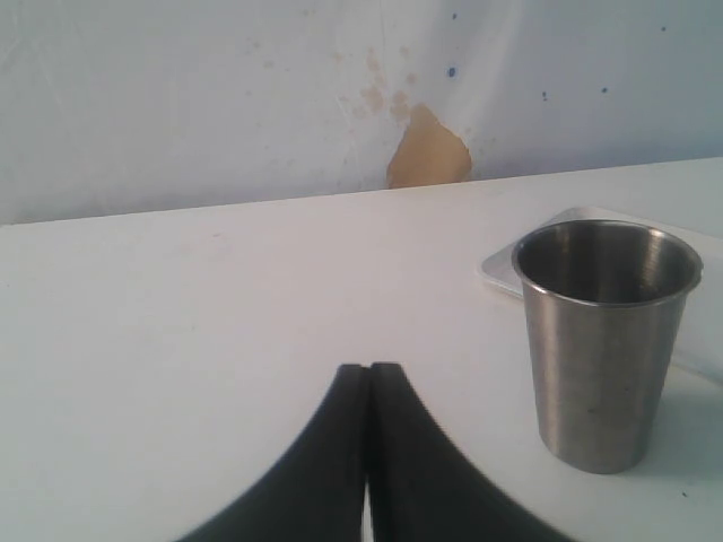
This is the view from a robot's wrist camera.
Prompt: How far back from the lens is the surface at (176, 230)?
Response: It's 71.3 centimeters away.

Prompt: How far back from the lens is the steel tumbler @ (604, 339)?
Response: It's 26.6 centimeters away.

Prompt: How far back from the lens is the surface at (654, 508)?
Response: It's 29.5 centimeters away.

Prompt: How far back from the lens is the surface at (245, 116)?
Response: It's 75.4 centimeters away.

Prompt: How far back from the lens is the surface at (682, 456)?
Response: It's 32.0 centimeters away.

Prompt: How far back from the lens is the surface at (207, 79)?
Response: It's 73.3 centimeters away.

